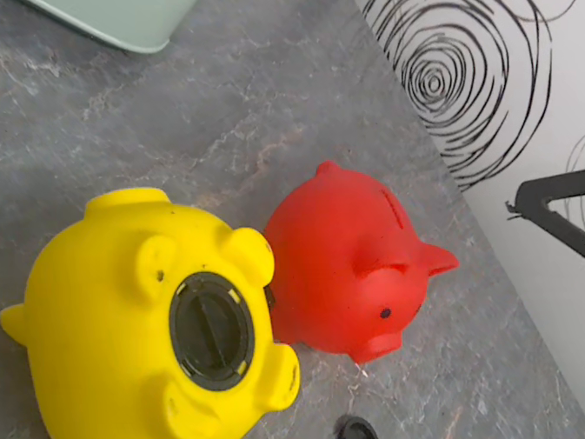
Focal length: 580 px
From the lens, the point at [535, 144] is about 0.718 m away.
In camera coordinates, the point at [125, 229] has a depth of 0.241 m.
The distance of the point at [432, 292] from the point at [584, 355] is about 0.281 m.
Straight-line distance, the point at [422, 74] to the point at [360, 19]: 0.116 m.
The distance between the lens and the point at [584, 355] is 0.700 m.
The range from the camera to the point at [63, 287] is 0.238 m.
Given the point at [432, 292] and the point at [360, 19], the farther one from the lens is the point at [360, 19].
